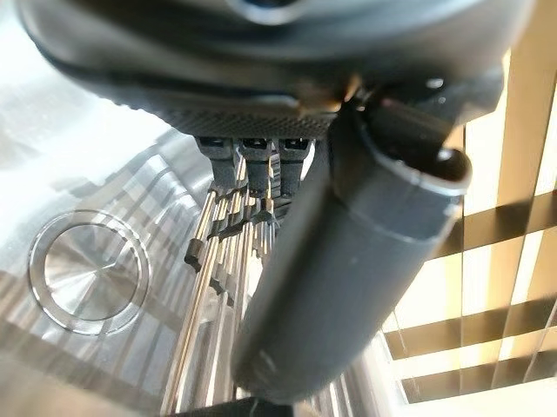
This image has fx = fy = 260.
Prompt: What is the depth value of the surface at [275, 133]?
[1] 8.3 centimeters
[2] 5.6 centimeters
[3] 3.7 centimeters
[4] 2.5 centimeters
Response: [1]

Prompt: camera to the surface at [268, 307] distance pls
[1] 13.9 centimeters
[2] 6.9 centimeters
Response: [2]

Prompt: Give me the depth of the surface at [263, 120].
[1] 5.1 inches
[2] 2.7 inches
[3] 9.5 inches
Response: [2]

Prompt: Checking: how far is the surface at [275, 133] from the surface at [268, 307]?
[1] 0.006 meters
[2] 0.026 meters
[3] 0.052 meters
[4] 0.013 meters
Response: [3]

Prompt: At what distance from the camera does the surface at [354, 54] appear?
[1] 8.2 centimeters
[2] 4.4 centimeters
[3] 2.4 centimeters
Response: [2]

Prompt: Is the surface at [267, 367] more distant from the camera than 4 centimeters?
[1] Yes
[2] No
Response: [1]

